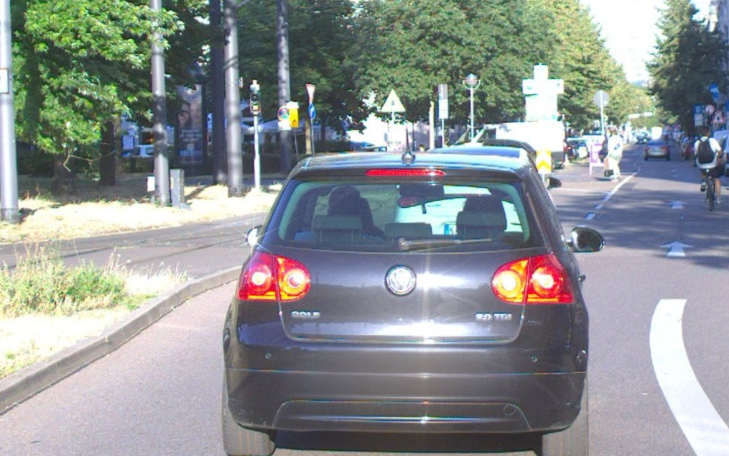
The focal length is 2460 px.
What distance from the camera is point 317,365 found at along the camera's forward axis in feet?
35.0

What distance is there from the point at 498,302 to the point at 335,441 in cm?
92

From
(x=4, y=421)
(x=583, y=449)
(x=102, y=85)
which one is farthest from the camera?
(x=102, y=85)

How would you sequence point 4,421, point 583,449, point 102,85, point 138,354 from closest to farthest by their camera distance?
point 583,449 < point 4,421 < point 138,354 < point 102,85

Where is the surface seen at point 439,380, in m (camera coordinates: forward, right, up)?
(10.63, 0.33, -0.65)

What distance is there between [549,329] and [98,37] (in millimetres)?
32856

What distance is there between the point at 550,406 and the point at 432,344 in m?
0.92

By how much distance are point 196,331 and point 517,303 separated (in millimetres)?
8347

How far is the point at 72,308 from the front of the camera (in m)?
20.4

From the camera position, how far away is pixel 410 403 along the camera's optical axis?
34.3 feet

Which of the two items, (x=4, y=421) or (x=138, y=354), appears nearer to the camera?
(x=4, y=421)

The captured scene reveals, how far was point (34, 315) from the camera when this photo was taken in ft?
64.5

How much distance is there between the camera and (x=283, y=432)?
1064 cm

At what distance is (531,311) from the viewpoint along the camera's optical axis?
10.7m

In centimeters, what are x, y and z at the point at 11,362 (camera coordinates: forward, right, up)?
(1560, -223, -85)

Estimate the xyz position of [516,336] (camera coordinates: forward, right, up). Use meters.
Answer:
(10.61, 0.65, -0.46)

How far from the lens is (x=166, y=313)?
1994 centimetres

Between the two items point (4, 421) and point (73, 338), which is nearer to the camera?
point (4, 421)

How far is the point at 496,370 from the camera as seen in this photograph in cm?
1051

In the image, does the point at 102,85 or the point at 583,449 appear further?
the point at 102,85

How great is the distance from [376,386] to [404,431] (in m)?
0.31

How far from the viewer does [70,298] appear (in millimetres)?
20505

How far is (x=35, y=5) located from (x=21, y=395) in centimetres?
2946
